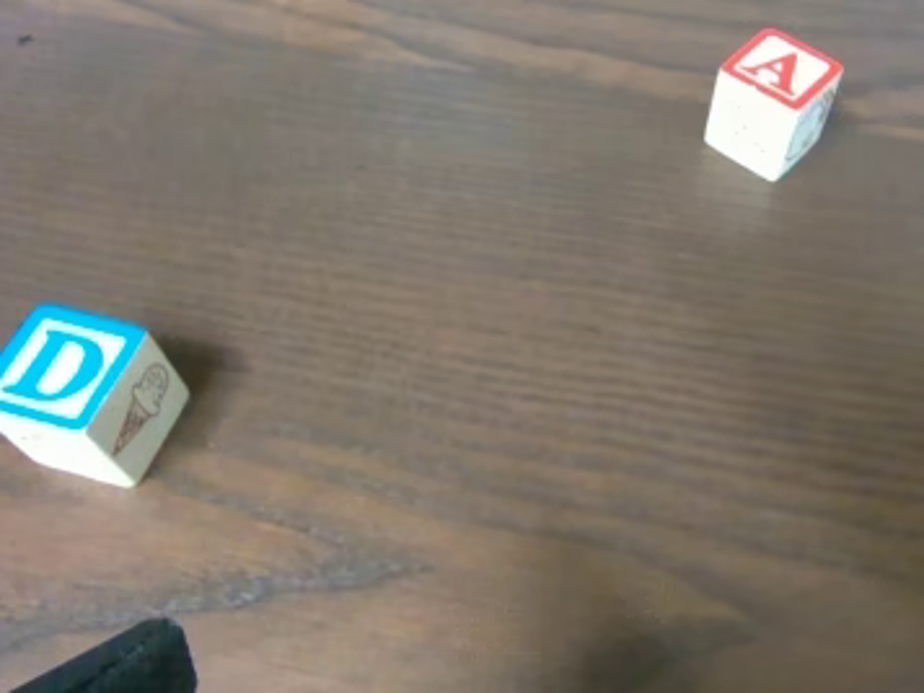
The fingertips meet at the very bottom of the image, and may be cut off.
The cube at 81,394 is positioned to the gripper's left.
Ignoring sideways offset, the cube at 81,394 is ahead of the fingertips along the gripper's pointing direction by 0.100 meters.
